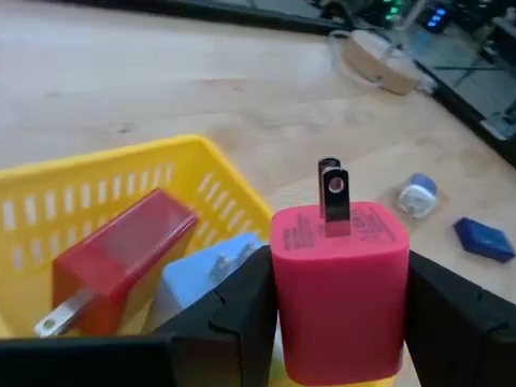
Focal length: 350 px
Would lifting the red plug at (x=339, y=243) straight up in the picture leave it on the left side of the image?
No
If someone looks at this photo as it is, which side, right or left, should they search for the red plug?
Right
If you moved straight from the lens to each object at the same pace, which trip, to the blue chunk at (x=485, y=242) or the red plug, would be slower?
The blue chunk
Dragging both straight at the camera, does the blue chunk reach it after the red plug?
Yes
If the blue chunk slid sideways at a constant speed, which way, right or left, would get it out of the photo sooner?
Right
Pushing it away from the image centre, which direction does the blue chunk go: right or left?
Right
